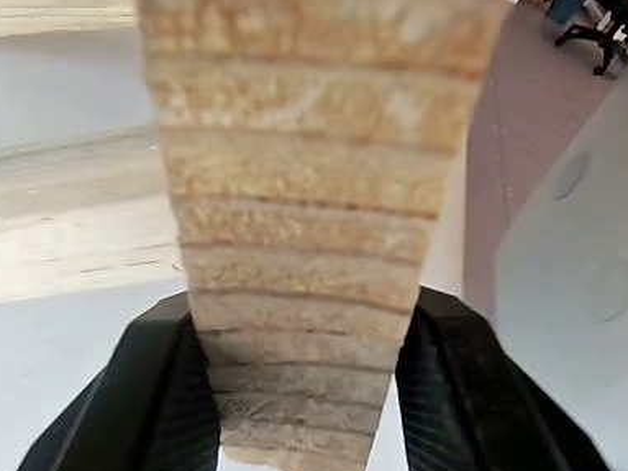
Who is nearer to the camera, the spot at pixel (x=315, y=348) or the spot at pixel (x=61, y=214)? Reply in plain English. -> The spot at pixel (x=315, y=348) is closer.
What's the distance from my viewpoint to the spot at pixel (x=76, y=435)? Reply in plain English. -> Roughly 5.8 cm.
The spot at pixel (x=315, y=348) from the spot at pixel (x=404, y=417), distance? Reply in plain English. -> 2.3 cm
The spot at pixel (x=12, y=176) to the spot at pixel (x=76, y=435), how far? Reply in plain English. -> Roughly 6.8 cm.
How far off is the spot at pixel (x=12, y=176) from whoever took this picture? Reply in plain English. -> I'd say 10.4 cm.
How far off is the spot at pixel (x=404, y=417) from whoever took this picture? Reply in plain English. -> 8.4 cm or so.
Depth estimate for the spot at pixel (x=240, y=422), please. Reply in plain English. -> Looks like 8.4 cm.
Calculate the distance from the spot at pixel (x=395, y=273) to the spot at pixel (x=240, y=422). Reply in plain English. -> Close to 4.1 cm.
